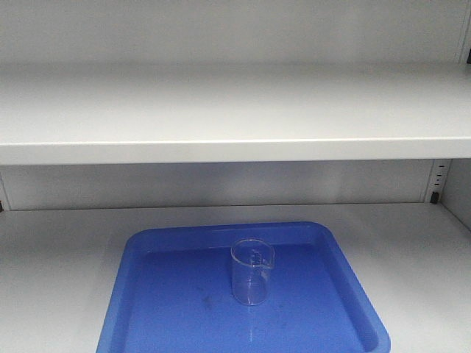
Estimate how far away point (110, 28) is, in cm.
59.3
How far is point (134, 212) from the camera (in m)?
0.709
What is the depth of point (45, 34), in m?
0.587
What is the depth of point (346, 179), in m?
0.728
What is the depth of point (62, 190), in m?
0.712
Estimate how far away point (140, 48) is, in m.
0.608
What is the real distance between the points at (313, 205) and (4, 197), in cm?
60.3
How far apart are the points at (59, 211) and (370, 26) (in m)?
0.666
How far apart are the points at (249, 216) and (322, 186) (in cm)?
16.2
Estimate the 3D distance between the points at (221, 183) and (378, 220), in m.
0.312
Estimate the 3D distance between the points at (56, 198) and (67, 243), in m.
0.141
